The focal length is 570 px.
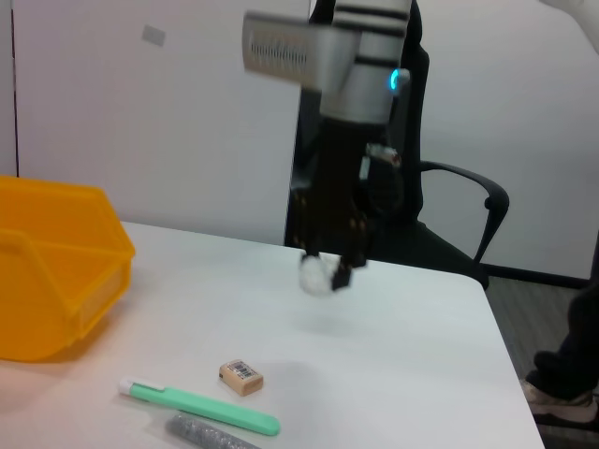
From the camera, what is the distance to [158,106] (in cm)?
79.5

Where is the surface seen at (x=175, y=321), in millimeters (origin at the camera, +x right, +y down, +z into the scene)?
(-116, 94, 563)

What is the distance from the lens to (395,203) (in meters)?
1.86

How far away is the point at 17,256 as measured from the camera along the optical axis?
0.43 m

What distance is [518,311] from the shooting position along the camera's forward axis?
2.50 m

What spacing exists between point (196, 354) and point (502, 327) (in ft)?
6.81

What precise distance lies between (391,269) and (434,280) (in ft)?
0.18

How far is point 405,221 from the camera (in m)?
1.87

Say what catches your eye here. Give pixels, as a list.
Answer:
- paper ball (314, 273)

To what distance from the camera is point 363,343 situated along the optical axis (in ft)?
1.83

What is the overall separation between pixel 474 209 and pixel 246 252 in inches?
82.13

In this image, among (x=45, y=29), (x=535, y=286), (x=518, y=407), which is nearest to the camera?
(x=518, y=407)

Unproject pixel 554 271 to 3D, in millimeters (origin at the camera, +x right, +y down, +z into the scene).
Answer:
(1227, 213, 2700)

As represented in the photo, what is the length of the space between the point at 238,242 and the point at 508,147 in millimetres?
2046

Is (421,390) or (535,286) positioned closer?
(421,390)

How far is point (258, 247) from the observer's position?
78.1 centimetres

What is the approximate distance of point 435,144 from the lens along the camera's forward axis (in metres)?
2.54

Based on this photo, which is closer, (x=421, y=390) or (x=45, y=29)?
(x=421, y=390)
